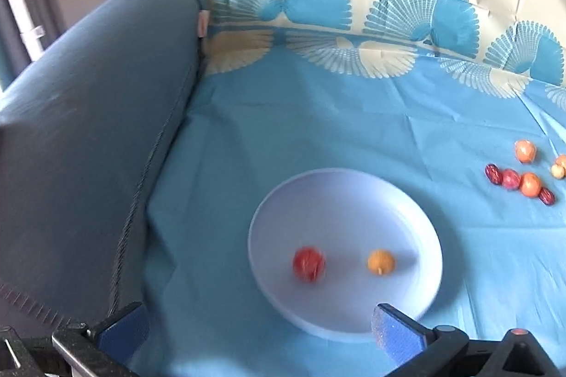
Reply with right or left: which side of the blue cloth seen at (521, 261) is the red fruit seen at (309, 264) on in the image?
left
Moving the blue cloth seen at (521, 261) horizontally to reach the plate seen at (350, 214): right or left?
left
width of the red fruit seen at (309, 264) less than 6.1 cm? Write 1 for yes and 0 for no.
1
